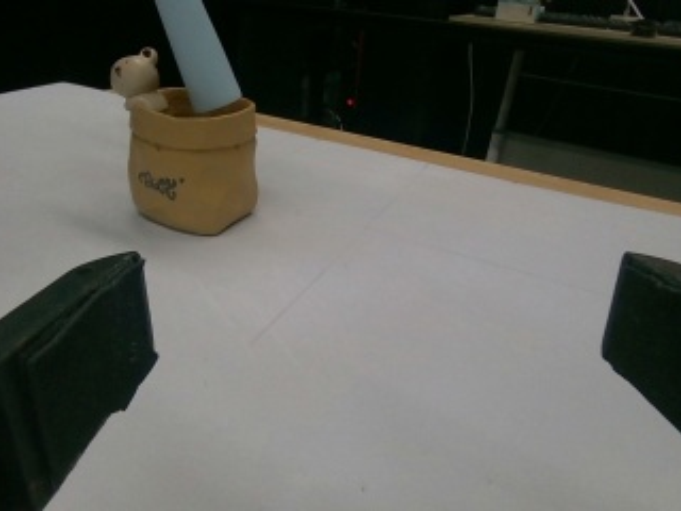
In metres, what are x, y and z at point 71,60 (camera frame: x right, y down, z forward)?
(-0.743, -0.537, 1.261)

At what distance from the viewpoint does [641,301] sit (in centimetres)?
8.0

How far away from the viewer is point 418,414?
0.188m

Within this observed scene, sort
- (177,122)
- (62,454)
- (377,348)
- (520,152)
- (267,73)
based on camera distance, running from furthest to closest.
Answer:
(520,152)
(267,73)
(177,122)
(377,348)
(62,454)

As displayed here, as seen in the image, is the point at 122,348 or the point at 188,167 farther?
the point at 188,167

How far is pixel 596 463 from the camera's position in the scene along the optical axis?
0.569ft

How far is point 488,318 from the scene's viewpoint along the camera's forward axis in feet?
0.797

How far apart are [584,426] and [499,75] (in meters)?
1.579

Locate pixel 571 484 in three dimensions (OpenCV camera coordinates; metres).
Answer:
(0.083, 0.082, 0.165)

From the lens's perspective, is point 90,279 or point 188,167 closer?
point 90,279

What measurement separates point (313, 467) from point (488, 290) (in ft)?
0.488

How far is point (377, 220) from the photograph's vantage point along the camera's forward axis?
333 mm

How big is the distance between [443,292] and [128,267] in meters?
0.206

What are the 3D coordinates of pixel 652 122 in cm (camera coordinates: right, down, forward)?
(96.9, -41.4, 143.3)

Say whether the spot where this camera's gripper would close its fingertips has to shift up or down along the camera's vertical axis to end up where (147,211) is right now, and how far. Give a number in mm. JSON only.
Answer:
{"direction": "up", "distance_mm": 35}

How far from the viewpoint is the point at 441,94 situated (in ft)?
5.405

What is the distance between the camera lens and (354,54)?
1937 millimetres

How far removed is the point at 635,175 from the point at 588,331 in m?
1.542

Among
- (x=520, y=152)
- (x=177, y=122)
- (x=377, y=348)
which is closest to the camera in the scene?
(x=377, y=348)

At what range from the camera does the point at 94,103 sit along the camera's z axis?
0.541 metres

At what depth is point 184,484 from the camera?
0.514 feet

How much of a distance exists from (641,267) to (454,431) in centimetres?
12.2

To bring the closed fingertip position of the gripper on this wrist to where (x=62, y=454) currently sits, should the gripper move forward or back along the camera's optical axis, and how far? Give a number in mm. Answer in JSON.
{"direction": "back", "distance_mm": 49}

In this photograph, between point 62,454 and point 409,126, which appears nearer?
point 62,454

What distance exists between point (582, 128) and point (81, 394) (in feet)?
5.739

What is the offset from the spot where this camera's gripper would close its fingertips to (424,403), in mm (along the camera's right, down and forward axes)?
(27, 55, 81)

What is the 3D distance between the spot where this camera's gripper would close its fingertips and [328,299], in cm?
13.9
